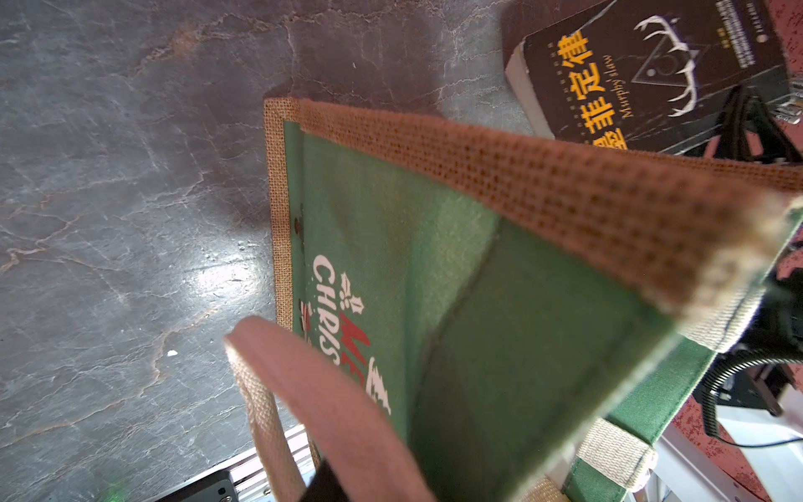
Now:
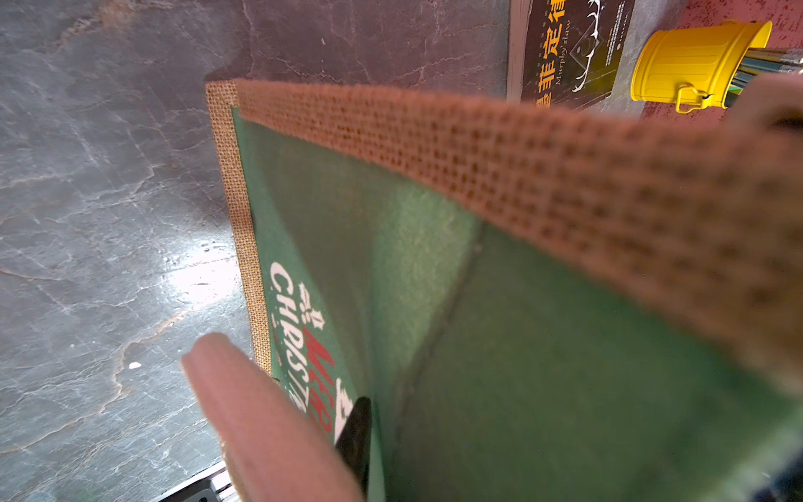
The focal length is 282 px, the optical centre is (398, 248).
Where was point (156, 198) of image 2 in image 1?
[203, 201]
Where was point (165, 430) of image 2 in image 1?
[193, 418]
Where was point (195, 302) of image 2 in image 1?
[229, 297]
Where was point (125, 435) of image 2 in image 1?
[158, 419]
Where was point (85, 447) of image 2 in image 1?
[123, 428]
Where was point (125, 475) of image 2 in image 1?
[154, 458]
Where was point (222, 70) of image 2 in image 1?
[268, 89]
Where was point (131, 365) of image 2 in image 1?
[169, 353]
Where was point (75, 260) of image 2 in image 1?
[132, 253]
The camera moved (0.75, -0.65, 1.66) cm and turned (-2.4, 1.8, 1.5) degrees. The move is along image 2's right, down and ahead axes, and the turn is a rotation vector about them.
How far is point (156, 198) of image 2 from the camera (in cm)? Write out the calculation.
Match in image 1: (203, 201)
Lens distortion: small
With the camera's turn undone = (203, 201) rotated by (2.4, -1.8, -1.5) degrees = (187, 193)
Parallax in x = 187 − 156 = 31 px
Pixels from centre = 187 − 398 = -211 px
Depth = (focal length × move right − pixels from centre × move ahead) ÷ parallax = (282 × 0.75 − (-211) × 1.66) ÷ 31 = (211.5 − (-350.26)) ÷ 31 = 561.76 ÷ 31 = 18.1 cm
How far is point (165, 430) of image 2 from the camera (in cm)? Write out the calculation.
Match in image 1: (193, 418)
Lens distortion: small, but non-square pixels can throw off triangulation
Estimated depth ≈ 24.5 cm
